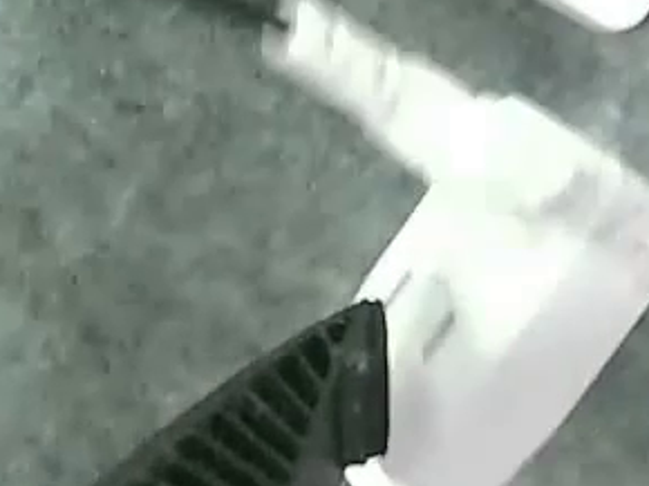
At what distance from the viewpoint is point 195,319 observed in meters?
0.160

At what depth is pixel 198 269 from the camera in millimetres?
159

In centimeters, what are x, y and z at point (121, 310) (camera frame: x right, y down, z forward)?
(-3.1, 1.0, 16.2)

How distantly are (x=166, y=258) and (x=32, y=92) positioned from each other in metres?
0.033

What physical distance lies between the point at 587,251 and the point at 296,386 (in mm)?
38

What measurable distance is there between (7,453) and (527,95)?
9.7 centimetres

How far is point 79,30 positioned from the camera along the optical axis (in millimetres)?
160

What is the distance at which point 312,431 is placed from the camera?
110 mm

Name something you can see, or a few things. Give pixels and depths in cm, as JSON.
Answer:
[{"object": "white two-prong plug", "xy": [504, 290], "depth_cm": 12.4}]

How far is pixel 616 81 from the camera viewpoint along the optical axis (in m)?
0.145

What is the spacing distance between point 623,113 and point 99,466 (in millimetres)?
97

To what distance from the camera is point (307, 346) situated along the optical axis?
123 mm

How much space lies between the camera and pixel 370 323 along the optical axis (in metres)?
0.126

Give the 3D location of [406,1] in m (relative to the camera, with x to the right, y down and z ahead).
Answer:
(0.012, -0.036, 0.150)

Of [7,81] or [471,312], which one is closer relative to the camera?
[471,312]

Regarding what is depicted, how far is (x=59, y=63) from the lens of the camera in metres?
0.161

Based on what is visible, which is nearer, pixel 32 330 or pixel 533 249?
pixel 533 249
